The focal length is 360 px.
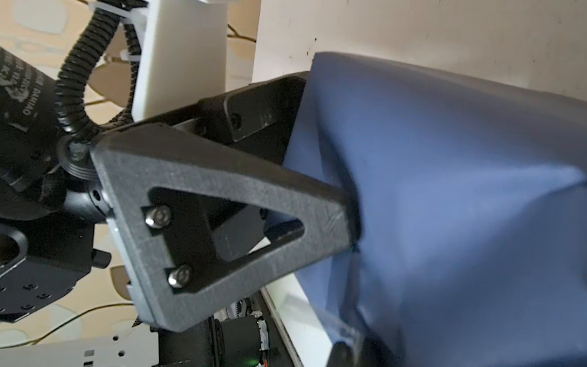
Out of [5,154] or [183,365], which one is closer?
[5,154]

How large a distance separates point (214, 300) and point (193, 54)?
9.6 cm

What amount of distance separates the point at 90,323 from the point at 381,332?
2.767 feet

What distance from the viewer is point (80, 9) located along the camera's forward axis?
1.970 feet

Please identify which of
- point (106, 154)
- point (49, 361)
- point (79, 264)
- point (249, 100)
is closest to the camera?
point (106, 154)

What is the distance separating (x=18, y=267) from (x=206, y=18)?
0.158 m

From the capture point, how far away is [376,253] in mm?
95

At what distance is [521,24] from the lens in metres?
0.178

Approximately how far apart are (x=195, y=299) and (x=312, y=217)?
0.053 meters

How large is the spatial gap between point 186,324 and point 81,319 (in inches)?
30.23

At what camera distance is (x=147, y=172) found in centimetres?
12.0

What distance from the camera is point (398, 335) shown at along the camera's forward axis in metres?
0.084

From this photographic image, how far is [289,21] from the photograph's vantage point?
492mm

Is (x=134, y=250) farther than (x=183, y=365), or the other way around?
(x=183, y=365)

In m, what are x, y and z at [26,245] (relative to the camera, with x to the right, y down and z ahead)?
(-0.134, 0.028, 0.215)

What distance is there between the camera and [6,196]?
0.188 metres

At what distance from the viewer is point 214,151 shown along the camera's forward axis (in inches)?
4.78

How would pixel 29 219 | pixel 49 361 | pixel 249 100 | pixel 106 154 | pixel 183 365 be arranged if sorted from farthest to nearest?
pixel 183 365 → pixel 49 361 → pixel 29 219 → pixel 249 100 → pixel 106 154

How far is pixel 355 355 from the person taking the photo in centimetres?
8.5

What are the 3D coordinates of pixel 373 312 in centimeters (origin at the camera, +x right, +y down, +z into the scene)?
(2.1, 3.1, 9.4)

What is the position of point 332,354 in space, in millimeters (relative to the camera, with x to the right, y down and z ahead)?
(10, 37, 87)

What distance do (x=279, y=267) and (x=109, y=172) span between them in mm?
59

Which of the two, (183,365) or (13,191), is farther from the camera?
(183,365)
